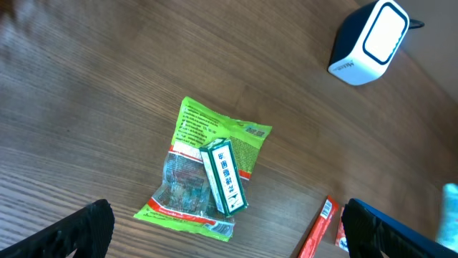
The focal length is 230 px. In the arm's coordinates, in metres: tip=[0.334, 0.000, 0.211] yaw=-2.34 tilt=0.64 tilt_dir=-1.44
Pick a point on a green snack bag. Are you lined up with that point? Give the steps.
Green snack bag: pixel (180, 208)
Going straight down, the gripper lands at: (155, 160)
Gap right in the picture ≈ 0.026 m
Gap up in the picture ≈ -0.056 m
Picture right, in the arm's axes = (cos(yaw), sin(yaw)) = (cos(-2.34), sin(-2.34)) = (-0.696, -0.718)
Picture up, in the arm's axes = (-sin(yaw), cos(yaw)) = (0.718, -0.696)
Move = gap right * picture right + gap up * picture up = 0.026 * (-0.696, -0.718) + (-0.056) * (0.718, -0.696) = (-0.058, 0.020) m
Goal = tip + move = (0.334, 0.000) + (-0.058, 0.020) = (0.276, 0.020) m
Distance to move = sqrt((-0.058)^2 + 0.020^2) = 0.061 m
Lined up (within 0.02 m)? 0.061 >= 0.02, so no
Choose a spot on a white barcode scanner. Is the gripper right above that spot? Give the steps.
White barcode scanner: pixel (374, 28)
Going straight down, the gripper lands at: (155, 160)
Gap right in the picture ≈ 0.324 m
Gap up in the picture ≈ 0.207 m
Picture right, in the arm's axes = (cos(yaw), sin(yaw)) = (cos(-2.34), sin(-2.34)) = (-0.696, -0.718)
Picture up, in the arm's axes = (-sin(yaw), cos(yaw)) = (0.718, -0.696)
Move = gap right * picture right + gap up * picture up = 0.324 * (-0.696, -0.718) + 0.207 * (0.718, -0.696) = (-0.077, -0.377) m
Goal = tip + move = (0.334, 0.000) + (-0.077, -0.377) = (0.257, -0.377) m
Distance to move = sqrt((-0.077)^2 + (-0.377)^2) = 0.385 m
Lined up (within 0.02 m)? 0.385 >= 0.02, so no
